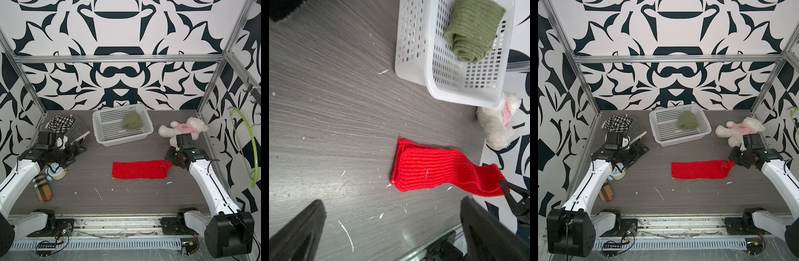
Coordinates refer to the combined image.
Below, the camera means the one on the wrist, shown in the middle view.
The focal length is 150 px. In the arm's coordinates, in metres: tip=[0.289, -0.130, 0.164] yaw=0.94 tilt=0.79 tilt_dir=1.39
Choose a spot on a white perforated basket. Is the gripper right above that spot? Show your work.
White perforated basket: pixel (433, 90)
Going straight down, the gripper lands at: (317, 152)
Gap right in the picture ≈ 0.111 m
Gap up in the picture ≈ 0.077 m
Picture right, in the arm's axes = (cos(yaw), sin(yaw)) = (cos(0.94), sin(0.94)) = (0.590, 0.808)
Picture up, in the arm's axes = (-sin(yaw), cos(yaw)) = (-0.808, 0.590)
Move = gap right * picture right + gap up * picture up = 0.111 * (0.590, 0.808) + 0.077 * (-0.808, 0.590) = (0.003, 0.135) m
Goal = tip + move = (0.289, -0.130) + (0.003, 0.135) = (0.292, 0.005) m
Length of the move = sqrt(0.003^2 + 0.135^2) = 0.135 m
Lined up (within 0.02 m)? 0.135 >= 0.02, so no
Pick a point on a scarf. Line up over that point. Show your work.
Scarf: pixel (426, 172)
Going straight down, the gripper lands at: (317, 152)
Gap right in the picture ≈ 0.248 m
Gap up in the picture ≈ -0.100 m
Picture right, in the arm's axes = (cos(yaw), sin(yaw)) = (cos(0.94), sin(0.94)) = (0.590, 0.808)
Picture up, in the arm's axes = (-sin(yaw), cos(yaw)) = (-0.808, 0.590)
Move = gap right * picture right + gap up * picture up = 0.248 * (0.590, 0.808) + (-0.100) * (-0.808, 0.590) = (0.227, 0.141) m
Goal = tip + move = (0.289, -0.130) + (0.227, 0.141) = (0.516, 0.011) m
Length of the move = sqrt(0.227^2 + 0.141^2) = 0.267 m
Already lined up (within 0.02 m)? 0.267 >= 0.02, so no
